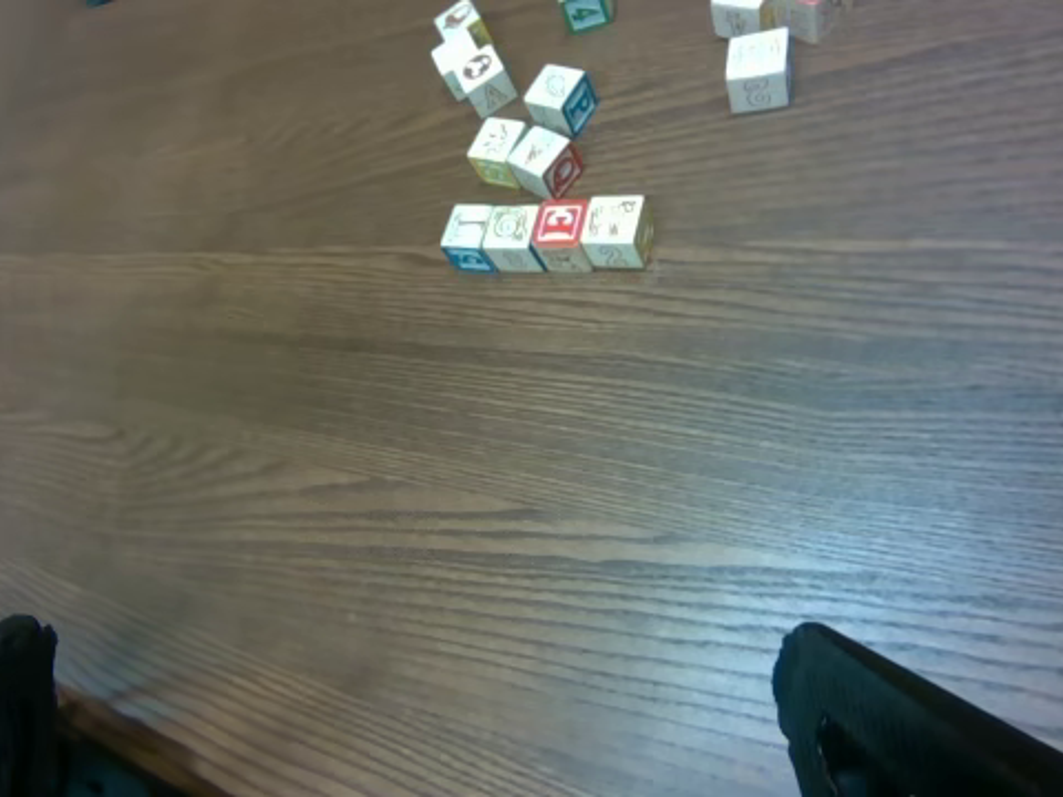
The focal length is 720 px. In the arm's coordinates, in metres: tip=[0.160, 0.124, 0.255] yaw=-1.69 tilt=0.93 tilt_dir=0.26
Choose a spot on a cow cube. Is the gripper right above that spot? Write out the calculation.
Cow cube: pixel (561, 98)
Going straight down, the gripper lands at: (707, 694)
Error right in the picture ≈ -0.036 m
Error up in the picture ≈ 0.341 m
Picture right, in the arm's axes = (cos(yaw), sin(yaw)) = (cos(-1.69), sin(-1.69)) = (-0.119, -0.993)
Picture up, in the arm's axes = (-sin(yaw), cos(yaw)) = (0.993, -0.119)
Move = error right × picture right + error up × picture up = -0.036 × (-0.119, -0.993) + 0.341 × (0.993, -0.119) = (0.343, -0.005) m
Target = tip + move = (0.160, 0.124) + (0.343, -0.005) = (0.503, 0.119) m
Distance to move = √(0.343² + (-0.005)²) = 0.343 m
Lined up (within 0.02 m)? 0.343 ≥ 0.02, so no
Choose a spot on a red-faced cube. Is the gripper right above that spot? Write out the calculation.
Red-faced cube: pixel (561, 211)
Going straight down, the gripper lands at: (707, 694)
Error right in the picture ≈ -0.042 m
Error up in the picture ≈ 0.256 m
Picture right, in the arm's axes = (cos(yaw), sin(yaw)) = (cos(-1.69), sin(-1.69)) = (-0.119, -0.993)
Picture up, in the arm's axes = (-sin(yaw), cos(yaw)) = (0.993, -0.119)
Move = error right × picture right + error up × picture up = -0.042 × (-0.119, -0.993) + 0.256 × (0.993, -0.119) = (0.259, 0.011) m
Target = tip + move = (0.160, 0.124) + (0.259, 0.011) = (0.419, 0.135) m
Distance to move = √(0.259² + 0.011²) = 0.259 m
Lined up (within 0.02 m)? 0.259 ≥ 0.02, so no
